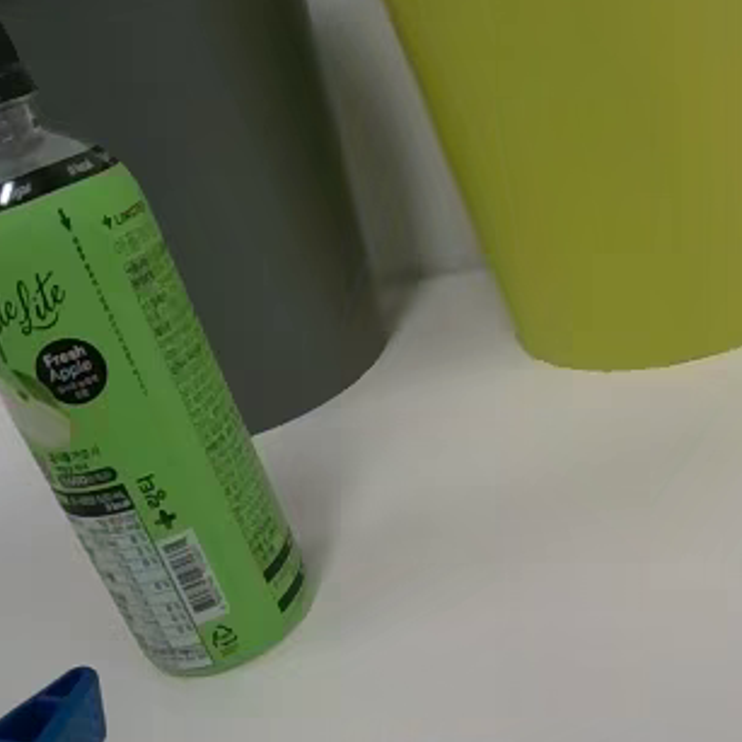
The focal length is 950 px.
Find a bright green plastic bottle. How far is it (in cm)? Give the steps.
Pixel: (107, 397)
Opposite edges: (0, 391), (185, 290)
Size in the image = √((185 - 0)² + (391 - 290)²) = 211 px
Actual size ≈ 6.0 cm
Distance = focal length · actual size / size in the image = 950 · 6.0 / 211 = 27.0 cm
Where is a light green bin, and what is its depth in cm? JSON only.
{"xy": [629, 49], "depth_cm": 35.6}
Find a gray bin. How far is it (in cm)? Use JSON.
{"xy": [194, 170], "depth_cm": 41.7}
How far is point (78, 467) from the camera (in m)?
0.277
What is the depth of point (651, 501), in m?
0.336
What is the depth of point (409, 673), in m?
0.293
